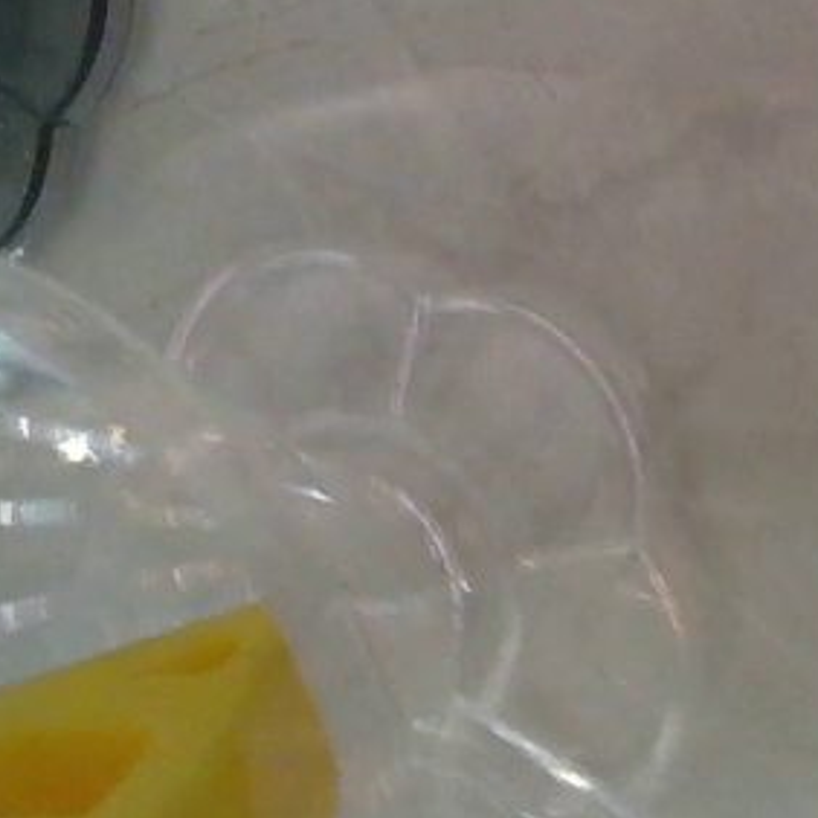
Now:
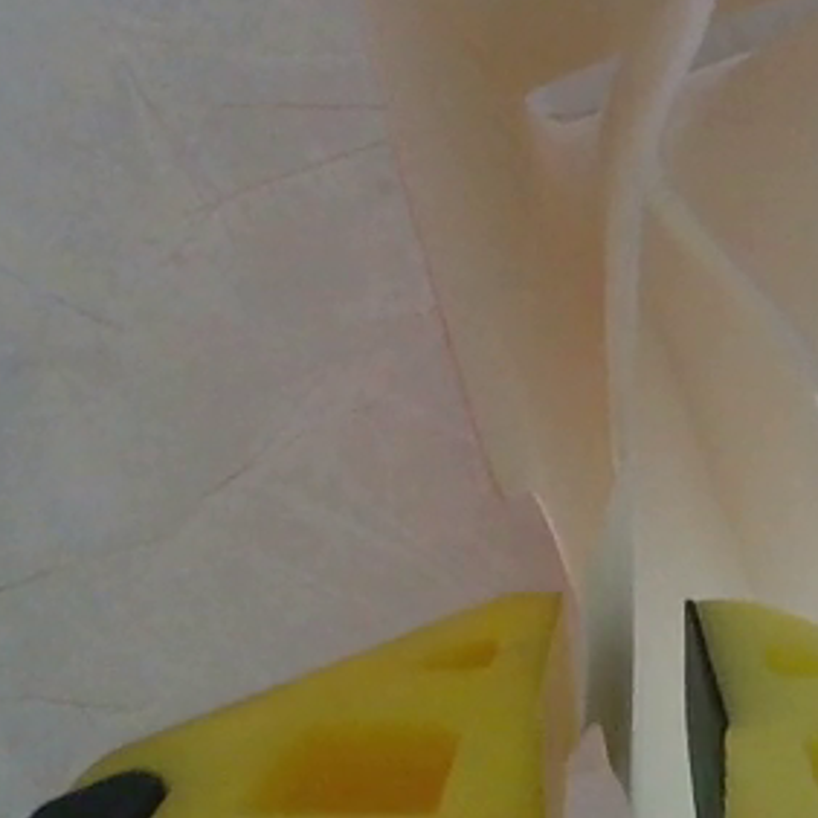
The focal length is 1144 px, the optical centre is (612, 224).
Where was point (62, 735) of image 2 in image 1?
[512, 102]
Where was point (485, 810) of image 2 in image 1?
on the gripper
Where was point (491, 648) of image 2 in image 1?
on the gripper
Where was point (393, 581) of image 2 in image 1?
out of view
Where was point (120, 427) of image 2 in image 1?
out of view
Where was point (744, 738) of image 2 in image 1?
on the gripper
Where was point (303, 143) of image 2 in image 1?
out of view
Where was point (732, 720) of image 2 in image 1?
on the gripper
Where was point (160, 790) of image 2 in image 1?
on the gripper
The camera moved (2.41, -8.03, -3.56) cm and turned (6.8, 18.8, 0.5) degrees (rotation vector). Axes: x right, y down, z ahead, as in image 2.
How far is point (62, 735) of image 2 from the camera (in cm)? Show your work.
Same point in image 1: (512, 102)
Lens distortion: small
With the camera's turn undone = (512, 102) rotated by (-6.8, -18.8, -0.5) degrees = (108, 237)
Parallax in y = 237 - 735 = -498 px
Pixels from centre = 237 - 224 = 13 px
Depth = (focal length × move down - pixels from centre × move ahead) / parallax = (1144 × (-8.03) - 13 × (-3.56)) / (-498) = (-9186.32 - (-46.28)) / (-498) = -9140.04 / (-498) = 18.4 cm
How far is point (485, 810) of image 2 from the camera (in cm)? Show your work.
Same point in image 1: it moves with the camera, so can't triangulate
Depth ≈ 6.1 cm
